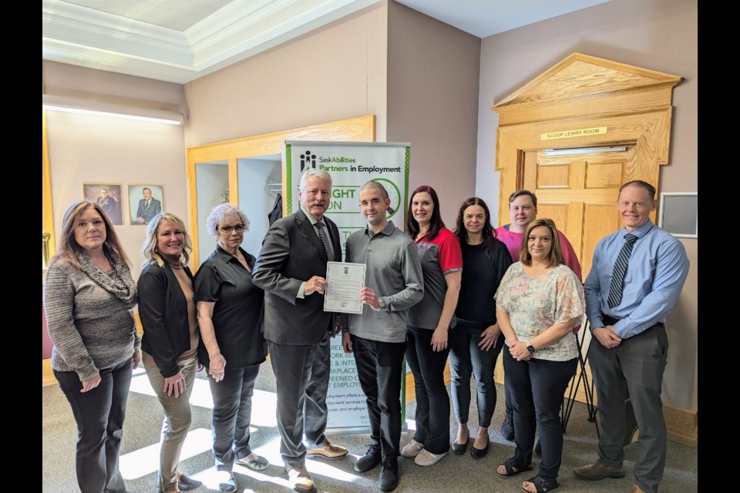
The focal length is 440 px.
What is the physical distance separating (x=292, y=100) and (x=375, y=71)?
1108 millimetres

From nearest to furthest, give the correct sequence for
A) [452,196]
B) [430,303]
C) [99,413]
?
[99,413] → [430,303] → [452,196]

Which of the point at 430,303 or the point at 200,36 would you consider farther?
the point at 200,36

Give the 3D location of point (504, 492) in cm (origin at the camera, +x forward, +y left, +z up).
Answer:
(258, -78, -143)

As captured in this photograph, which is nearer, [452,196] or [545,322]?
[545,322]

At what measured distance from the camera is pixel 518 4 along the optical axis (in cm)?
349

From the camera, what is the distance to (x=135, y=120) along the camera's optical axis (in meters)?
5.36

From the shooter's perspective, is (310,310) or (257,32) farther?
(257,32)

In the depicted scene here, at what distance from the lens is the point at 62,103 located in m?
4.70

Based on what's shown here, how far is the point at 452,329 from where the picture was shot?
2818 mm

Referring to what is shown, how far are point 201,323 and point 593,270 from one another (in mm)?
2322

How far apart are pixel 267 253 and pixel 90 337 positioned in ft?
2.98

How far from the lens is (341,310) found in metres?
2.42

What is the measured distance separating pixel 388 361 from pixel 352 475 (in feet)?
2.73

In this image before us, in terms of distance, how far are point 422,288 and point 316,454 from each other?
56.1 inches

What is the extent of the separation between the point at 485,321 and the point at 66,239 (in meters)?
2.31

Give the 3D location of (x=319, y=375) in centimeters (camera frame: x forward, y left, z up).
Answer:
(290, 33, -84)

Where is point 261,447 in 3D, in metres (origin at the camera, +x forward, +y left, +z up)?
(3.08, 0.75, -1.39)

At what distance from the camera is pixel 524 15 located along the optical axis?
12.1 feet

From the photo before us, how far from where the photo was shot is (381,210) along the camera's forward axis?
246 cm

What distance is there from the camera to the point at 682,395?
10.6 ft

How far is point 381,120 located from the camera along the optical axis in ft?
11.6

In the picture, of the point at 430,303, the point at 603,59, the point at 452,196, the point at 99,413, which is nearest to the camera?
the point at 99,413
